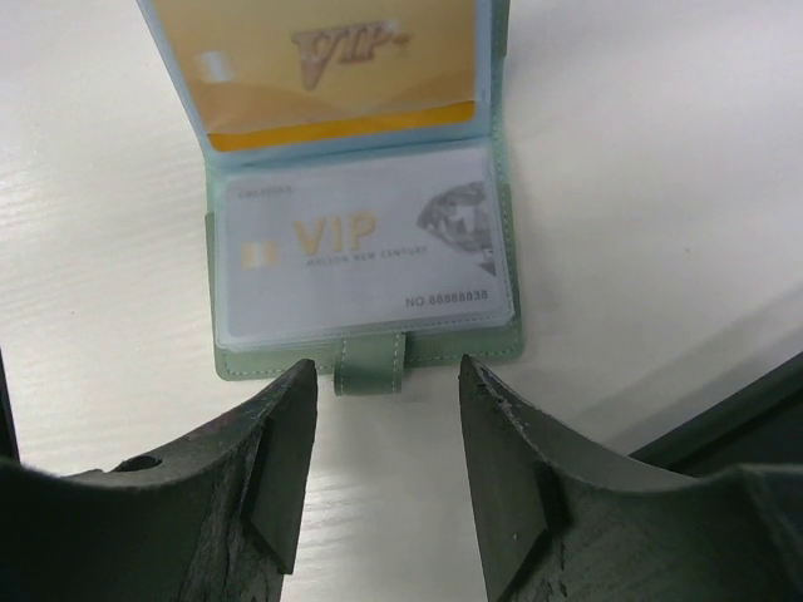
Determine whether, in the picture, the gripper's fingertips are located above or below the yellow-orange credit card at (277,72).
Below
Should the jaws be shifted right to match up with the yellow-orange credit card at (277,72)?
No
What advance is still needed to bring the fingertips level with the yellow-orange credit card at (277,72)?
Approximately 6 centimetres
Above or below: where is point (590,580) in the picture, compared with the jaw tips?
Below
